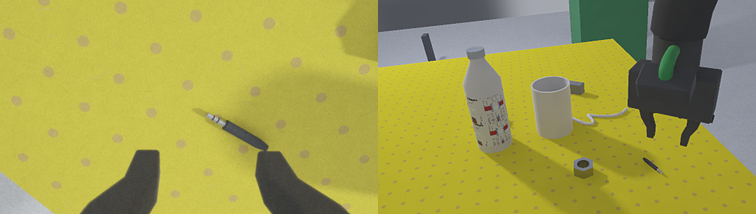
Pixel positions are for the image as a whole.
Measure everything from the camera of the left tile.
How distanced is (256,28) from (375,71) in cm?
7.8

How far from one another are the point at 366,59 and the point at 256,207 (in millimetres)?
124

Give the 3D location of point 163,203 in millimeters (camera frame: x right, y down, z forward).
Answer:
(-18, 69, 248)

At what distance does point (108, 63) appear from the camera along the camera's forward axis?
203 millimetres

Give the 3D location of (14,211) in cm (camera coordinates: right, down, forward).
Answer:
(-60.5, 36.3, 119.2)

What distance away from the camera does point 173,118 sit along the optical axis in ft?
0.719

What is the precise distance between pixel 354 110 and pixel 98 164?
170 millimetres

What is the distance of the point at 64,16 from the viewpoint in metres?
0.191

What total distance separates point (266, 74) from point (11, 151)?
0.172 metres

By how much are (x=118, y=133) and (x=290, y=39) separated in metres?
0.120

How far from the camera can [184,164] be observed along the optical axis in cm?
23.4

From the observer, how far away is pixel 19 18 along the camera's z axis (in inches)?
7.52

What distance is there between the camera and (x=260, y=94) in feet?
0.699

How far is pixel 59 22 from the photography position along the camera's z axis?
192 millimetres

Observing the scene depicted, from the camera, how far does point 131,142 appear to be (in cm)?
22.6

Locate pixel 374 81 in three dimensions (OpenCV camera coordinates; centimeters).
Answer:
(11.3, -1.5, 21.1)

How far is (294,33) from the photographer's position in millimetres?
198

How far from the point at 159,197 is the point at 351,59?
15.4 cm
